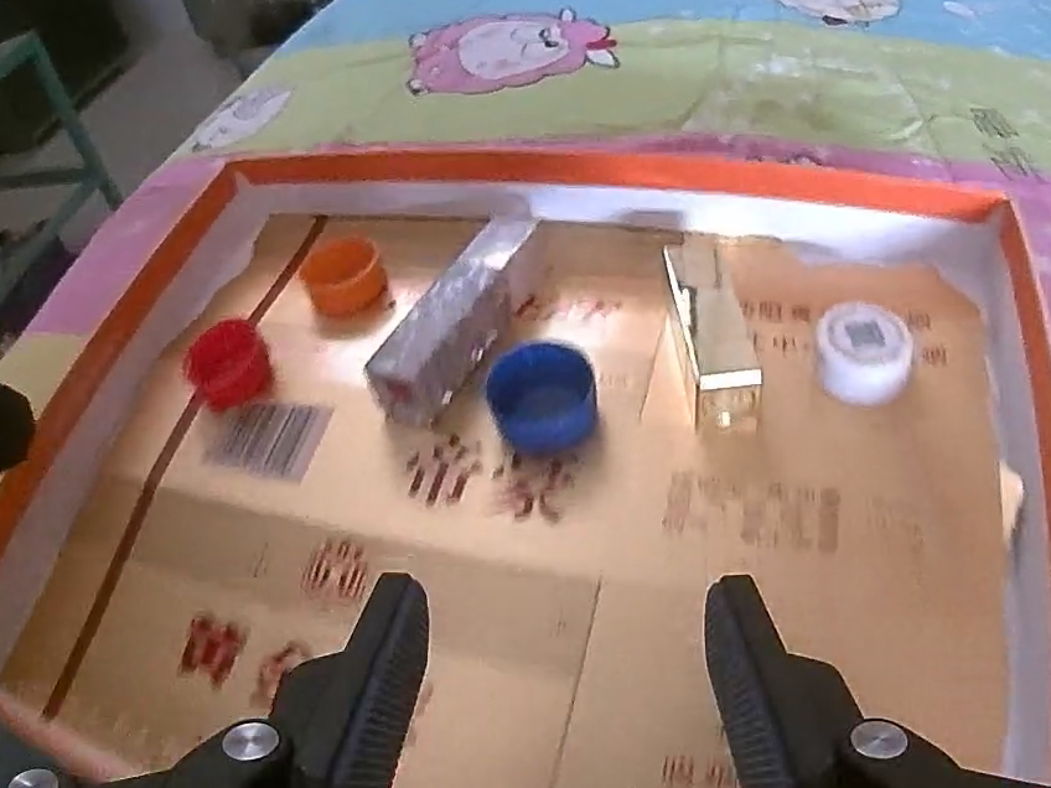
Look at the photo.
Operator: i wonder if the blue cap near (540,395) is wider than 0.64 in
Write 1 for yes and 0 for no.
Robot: 1
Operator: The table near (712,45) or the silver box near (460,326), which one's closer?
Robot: The silver box
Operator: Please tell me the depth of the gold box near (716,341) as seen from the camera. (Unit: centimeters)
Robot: 20.6 cm
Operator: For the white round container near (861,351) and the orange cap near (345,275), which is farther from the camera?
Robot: The orange cap
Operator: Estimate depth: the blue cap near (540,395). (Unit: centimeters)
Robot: 21.7 cm
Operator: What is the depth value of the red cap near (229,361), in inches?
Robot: 9.5 in
